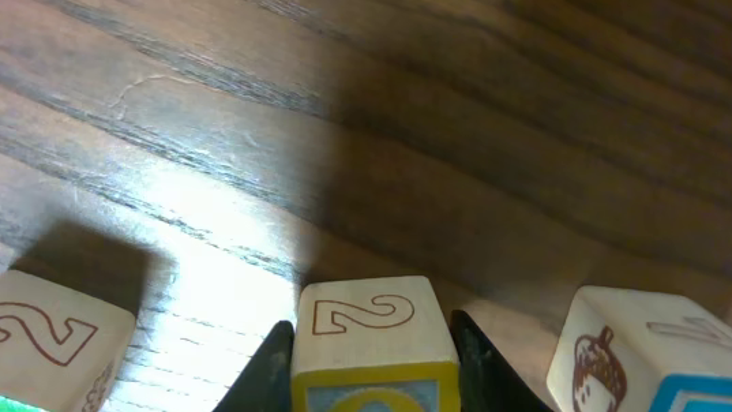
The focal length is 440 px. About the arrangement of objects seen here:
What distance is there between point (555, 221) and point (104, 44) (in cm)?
10.1

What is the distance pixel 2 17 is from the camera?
0.080 m

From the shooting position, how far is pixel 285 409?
0.252 ft

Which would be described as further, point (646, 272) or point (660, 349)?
point (646, 272)

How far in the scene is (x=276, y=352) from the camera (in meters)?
0.080

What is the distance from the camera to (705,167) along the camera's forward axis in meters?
0.098

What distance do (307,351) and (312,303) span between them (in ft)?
0.051

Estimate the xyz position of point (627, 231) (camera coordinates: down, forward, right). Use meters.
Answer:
(0.006, 0.103, 0.061)

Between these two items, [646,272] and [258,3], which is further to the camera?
[646,272]

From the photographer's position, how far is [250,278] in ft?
0.333

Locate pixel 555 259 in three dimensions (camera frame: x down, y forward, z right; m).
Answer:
(0.013, 0.104, 0.044)

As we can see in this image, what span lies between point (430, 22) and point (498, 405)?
0.068 meters

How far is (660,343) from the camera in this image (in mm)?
85

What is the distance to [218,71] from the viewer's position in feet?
0.282

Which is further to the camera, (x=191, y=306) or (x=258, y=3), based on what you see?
(x=191, y=306)

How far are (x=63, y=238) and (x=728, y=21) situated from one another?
14.6cm

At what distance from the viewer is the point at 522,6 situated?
0.279 ft

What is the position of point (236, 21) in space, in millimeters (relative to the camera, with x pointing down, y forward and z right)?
(-35, 83, -25)

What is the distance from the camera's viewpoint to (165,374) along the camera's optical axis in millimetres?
109

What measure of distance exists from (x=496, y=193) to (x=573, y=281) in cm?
3.1

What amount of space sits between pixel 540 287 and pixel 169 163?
0.089 meters
